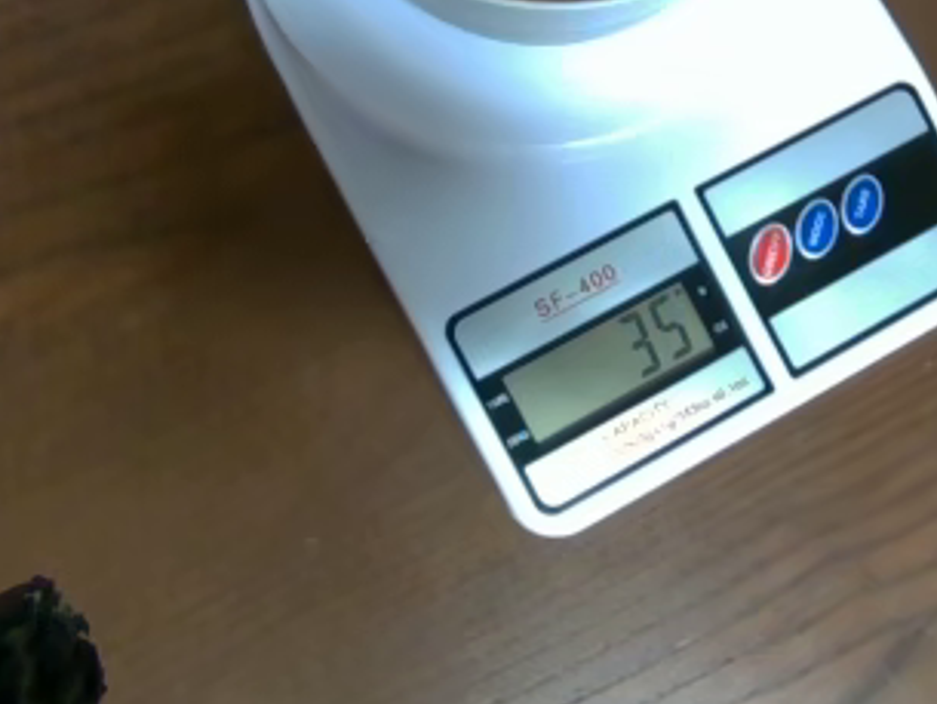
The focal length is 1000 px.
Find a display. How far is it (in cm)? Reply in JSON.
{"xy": [646, 345], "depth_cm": 25.4}
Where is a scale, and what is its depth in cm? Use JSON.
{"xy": [668, 201], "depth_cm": 25.7}
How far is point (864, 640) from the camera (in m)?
0.263
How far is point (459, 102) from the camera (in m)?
0.240
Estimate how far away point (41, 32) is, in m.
0.273
